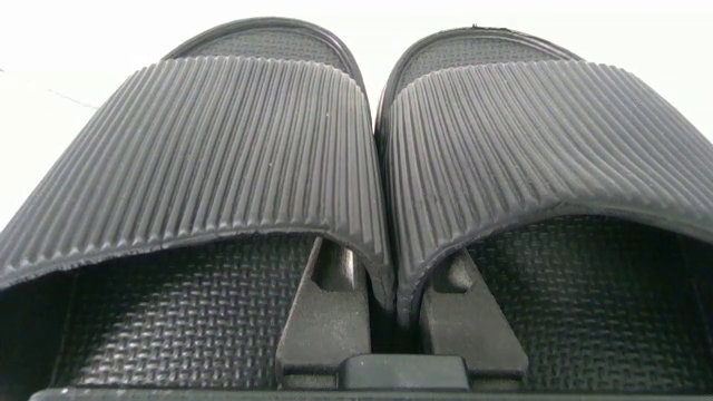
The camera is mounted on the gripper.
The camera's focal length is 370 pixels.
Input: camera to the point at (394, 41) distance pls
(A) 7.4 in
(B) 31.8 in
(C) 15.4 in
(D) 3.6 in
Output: (C) 15.4 in
